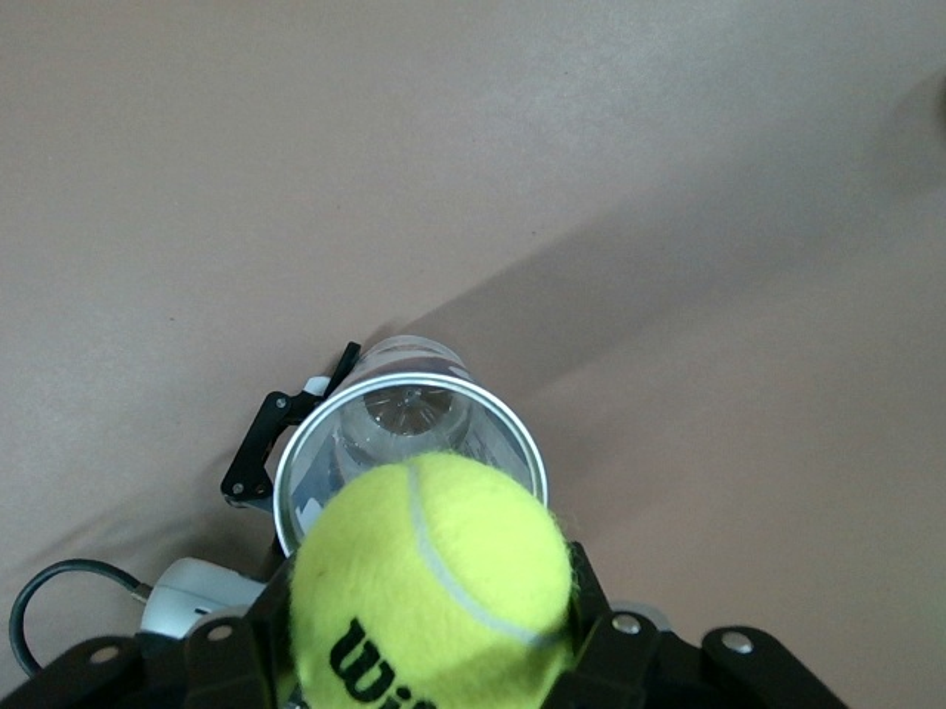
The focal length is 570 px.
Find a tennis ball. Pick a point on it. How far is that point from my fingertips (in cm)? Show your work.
Where the fingertips would meet: pixel (438, 564), depth ≈ 16.4 cm
Tennis ball: pixel (432, 584), depth ≈ 10.8 cm
Forward = object depth - fingertip depth = 10.8 - 16.4 = -5.6 cm
Right of the fingertips ≈ 0.2 cm
Down from the fingertips ≈ -1.7 cm
Total distance = √(forward² + right² + down²) = √((-5.6)² + 0.2² + (-1.7)²) = 5.9 cm
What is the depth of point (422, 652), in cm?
10.4
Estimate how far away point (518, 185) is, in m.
0.347
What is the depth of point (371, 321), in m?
0.352
